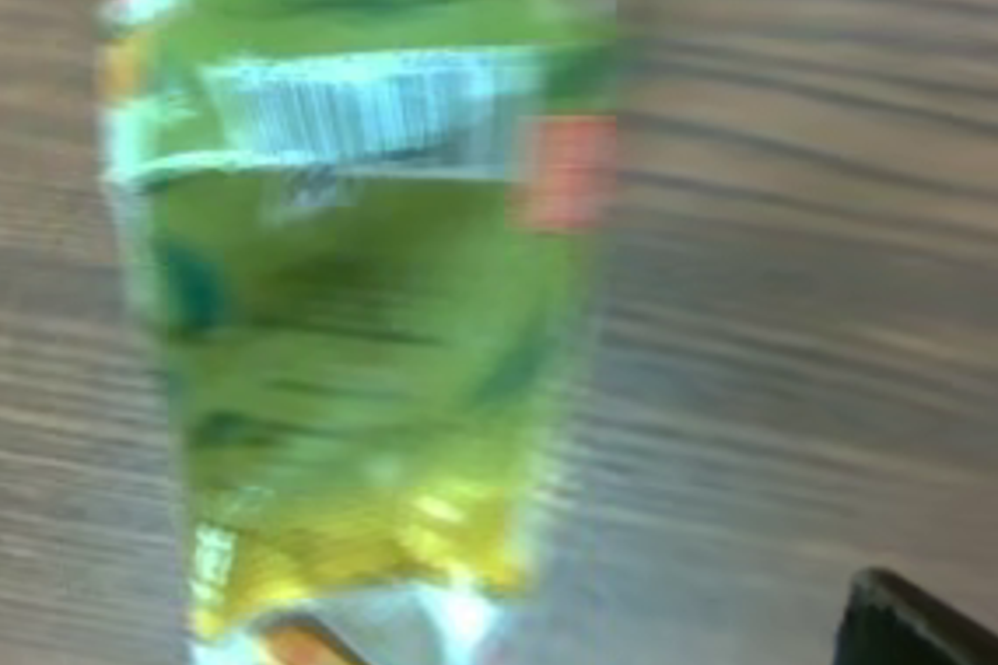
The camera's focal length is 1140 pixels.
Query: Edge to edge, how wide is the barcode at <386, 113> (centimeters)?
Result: 1.5 cm or so.
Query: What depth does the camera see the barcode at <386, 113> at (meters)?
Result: I'd estimate 0.141 m.
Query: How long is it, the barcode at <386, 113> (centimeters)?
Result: I make the barcode at <386, 113> about 3.9 cm.
